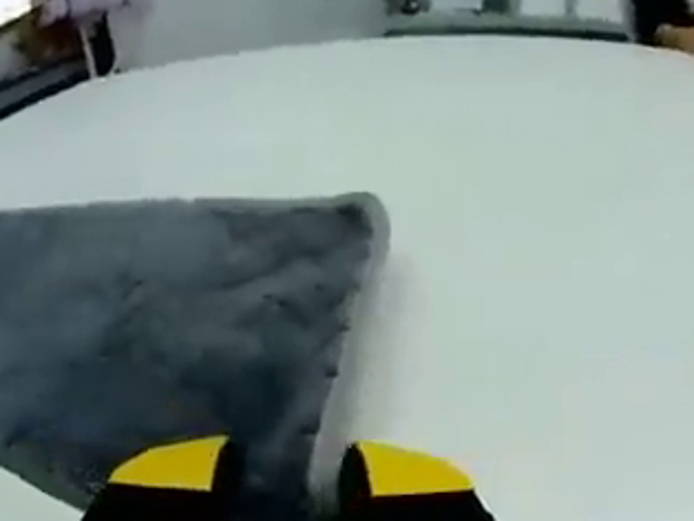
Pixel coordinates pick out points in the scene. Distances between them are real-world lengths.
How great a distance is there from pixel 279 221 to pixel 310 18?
252.5 cm

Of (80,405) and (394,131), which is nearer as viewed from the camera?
(80,405)

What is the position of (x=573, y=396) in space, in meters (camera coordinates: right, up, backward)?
(0.075, -0.045, -0.136)

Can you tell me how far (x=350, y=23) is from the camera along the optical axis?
2332mm

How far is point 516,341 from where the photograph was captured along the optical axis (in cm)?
16.1

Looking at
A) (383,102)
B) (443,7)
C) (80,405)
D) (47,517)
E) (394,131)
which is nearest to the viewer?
(47,517)

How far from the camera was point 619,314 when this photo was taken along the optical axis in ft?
0.536

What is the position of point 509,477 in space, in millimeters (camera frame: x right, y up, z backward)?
(47, -61, -116)

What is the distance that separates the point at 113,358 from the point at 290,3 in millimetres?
2606

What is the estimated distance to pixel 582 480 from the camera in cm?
11.1

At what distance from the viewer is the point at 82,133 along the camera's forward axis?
0.499m

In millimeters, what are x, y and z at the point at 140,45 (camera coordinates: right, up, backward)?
(-1202, 1287, -2371)

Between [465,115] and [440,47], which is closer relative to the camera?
[465,115]

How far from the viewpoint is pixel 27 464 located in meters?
0.114

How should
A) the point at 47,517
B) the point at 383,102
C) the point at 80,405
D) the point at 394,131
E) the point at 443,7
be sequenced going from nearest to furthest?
the point at 47,517 < the point at 80,405 < the point at 394,131 < the point at 383,102 < the point at 443,7

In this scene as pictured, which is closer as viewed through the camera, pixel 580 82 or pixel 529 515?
pixel 529 515

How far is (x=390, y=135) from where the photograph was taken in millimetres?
352

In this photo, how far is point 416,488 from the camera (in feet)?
0.294

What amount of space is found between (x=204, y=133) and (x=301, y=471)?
0.369m

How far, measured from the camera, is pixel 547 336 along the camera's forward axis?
160 mm

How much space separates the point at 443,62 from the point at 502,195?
417 mm

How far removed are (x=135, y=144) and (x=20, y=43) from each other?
2601 millimetres

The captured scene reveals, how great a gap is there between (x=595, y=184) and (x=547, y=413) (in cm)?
17.8
